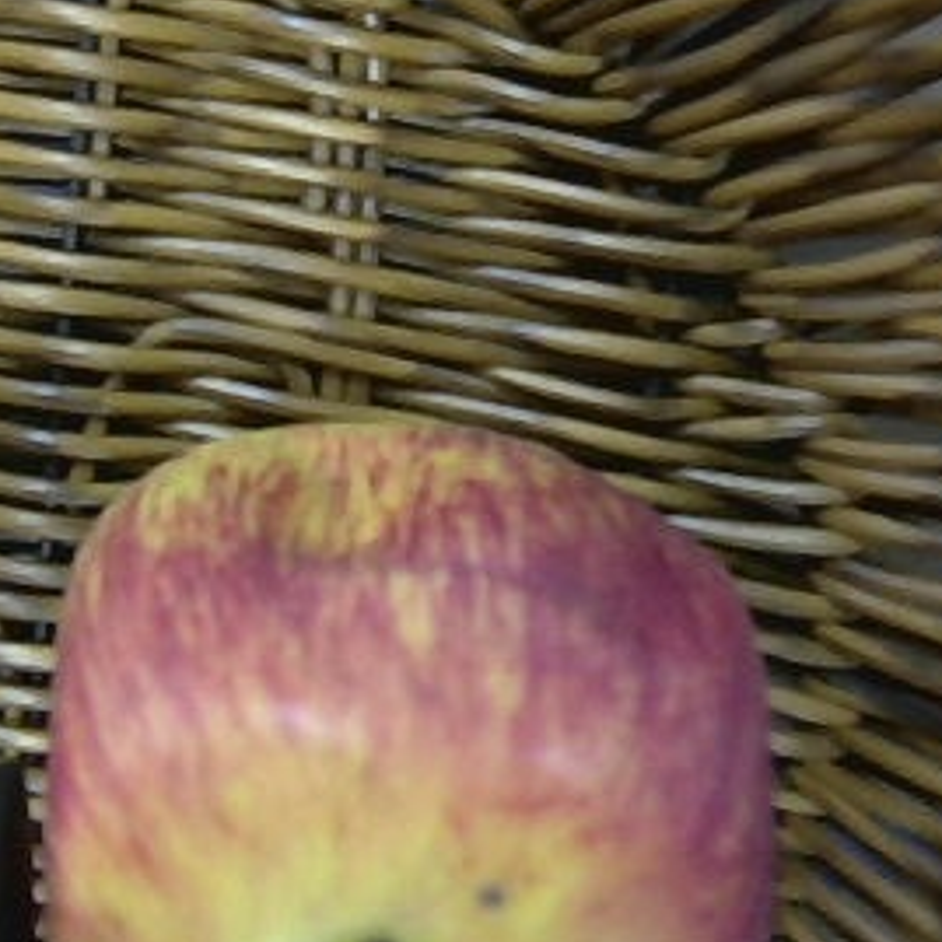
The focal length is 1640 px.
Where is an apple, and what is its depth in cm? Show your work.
Position in the image: (411, 824)
Opposite edges: (50, 775), (768, 775)
Span in pixels = 768 − 50 = 718 px
True span ≈ 5.9 cm
Distance = focal length × true span / span in pixels = 1640 × 5.9 / 718 = 13.5 cm
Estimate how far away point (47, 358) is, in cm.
18.2
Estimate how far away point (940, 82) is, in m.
0.15
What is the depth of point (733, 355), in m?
0.18
